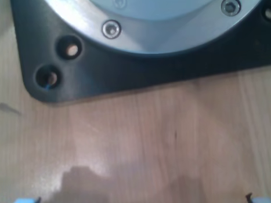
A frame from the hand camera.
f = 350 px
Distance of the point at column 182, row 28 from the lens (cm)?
About 14.6 centimeters
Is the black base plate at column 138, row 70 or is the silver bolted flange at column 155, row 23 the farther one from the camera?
The black base plate
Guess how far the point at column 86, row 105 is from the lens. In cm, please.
About 17.6 centimeters
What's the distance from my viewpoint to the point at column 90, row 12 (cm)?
About 15.7 centimeters
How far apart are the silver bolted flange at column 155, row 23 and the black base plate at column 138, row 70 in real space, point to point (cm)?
About 3.6 centimeters
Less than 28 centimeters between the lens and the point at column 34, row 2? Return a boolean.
True
